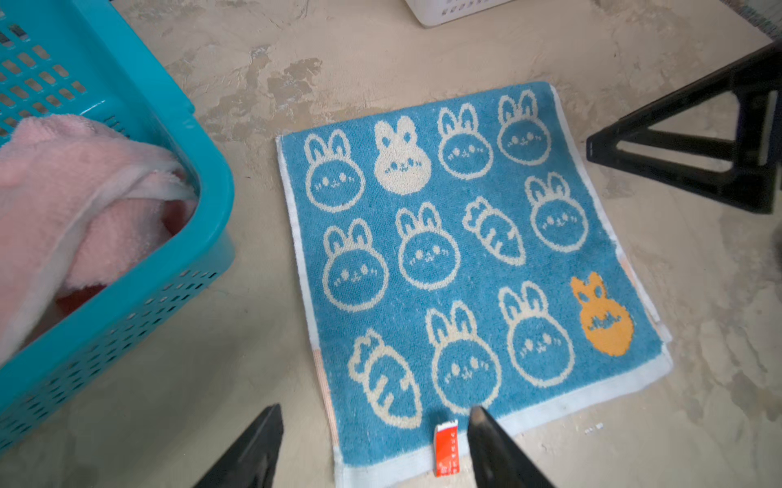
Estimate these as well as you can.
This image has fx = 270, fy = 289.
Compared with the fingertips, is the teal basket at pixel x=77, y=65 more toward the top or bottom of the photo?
The teal basket at pixel x=77, y=65 is nearer the top of the photo than the fingertips.
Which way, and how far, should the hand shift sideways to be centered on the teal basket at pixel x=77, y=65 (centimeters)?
About 23.8 cm to the left, I think.
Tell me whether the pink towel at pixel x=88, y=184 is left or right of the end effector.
From what I can see, left.
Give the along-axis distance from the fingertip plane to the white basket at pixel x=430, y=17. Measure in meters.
Approx. 0.284 m.
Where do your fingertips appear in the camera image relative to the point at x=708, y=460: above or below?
In the camera image, the fingertips are above the point at x=708, y=460.
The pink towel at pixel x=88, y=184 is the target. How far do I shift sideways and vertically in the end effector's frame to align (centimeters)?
Move the gripper 11.0 cm to the left and 5.7 cm up.
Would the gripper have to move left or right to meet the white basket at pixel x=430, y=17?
Right, as far as I can tell.
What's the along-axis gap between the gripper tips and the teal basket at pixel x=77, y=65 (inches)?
7.8 in.
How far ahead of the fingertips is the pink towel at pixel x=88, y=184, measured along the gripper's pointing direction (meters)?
About 0.043 m.
